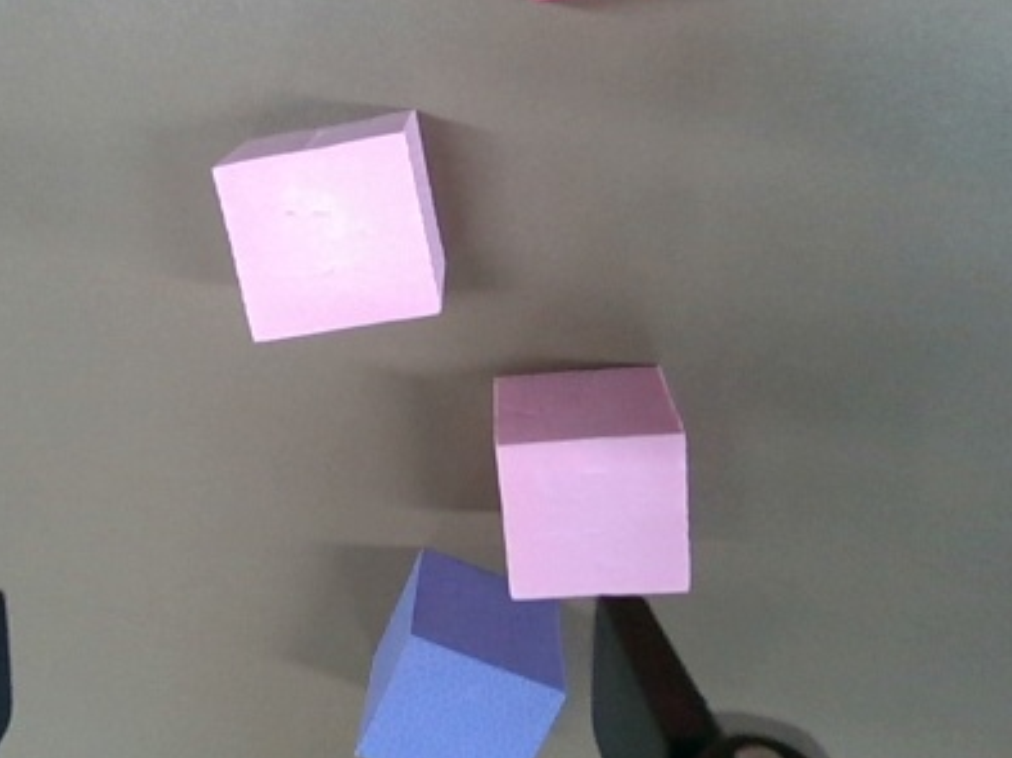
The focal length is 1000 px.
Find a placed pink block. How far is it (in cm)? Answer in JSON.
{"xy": [592, 443], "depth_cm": 32.8}
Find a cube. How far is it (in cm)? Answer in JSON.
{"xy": [466, 695], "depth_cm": 36.1}
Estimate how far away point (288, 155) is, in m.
0.31
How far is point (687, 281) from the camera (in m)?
0.37
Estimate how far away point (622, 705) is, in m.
0.13
